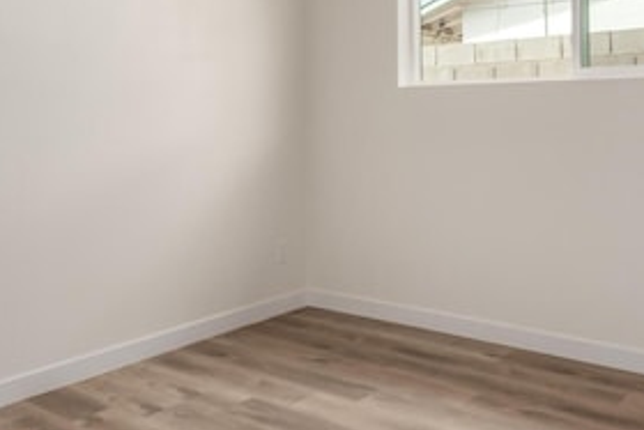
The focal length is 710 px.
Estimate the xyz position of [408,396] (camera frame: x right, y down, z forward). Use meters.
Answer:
(0.36, 0.72, 2.99)

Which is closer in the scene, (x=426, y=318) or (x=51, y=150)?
(x=51, y=150)

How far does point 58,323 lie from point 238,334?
3.26ft

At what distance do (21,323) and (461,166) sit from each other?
83.5 inches

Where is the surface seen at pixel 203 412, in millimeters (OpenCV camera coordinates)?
(-445, 738, 2884)

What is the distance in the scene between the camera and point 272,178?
13.5 ft

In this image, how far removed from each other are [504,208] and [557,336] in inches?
25.2

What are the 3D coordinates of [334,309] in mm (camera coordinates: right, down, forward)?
(85, 530, 4269)

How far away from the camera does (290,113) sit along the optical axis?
13.7 feet

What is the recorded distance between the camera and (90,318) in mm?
3285

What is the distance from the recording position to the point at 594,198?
3152 mm

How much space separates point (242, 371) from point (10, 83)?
5.18 ft

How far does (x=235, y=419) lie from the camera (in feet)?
9.23

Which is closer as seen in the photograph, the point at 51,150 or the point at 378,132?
the point at 51,150

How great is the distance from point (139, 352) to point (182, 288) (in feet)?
1.21

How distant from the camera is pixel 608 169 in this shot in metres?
3.09

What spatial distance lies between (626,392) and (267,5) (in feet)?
8.68

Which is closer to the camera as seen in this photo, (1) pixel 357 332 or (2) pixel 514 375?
(2) pixel 514 375

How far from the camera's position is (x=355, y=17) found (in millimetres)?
3932

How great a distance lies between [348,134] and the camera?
4.07 metres

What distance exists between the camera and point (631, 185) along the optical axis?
3.04m
